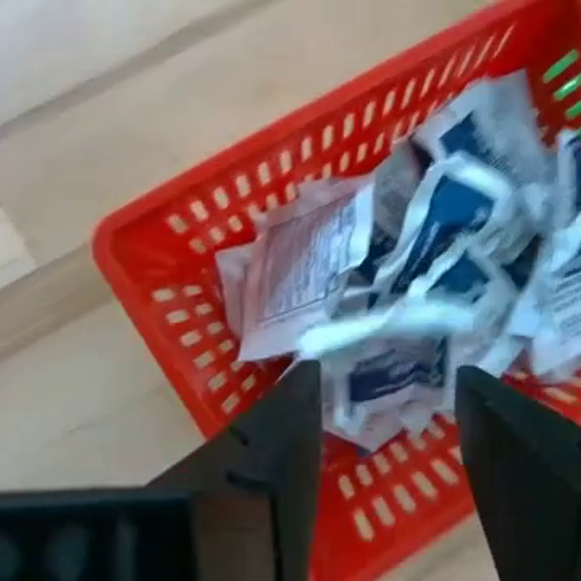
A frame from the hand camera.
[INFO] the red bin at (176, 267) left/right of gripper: Left
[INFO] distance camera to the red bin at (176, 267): 16.1 centimetres
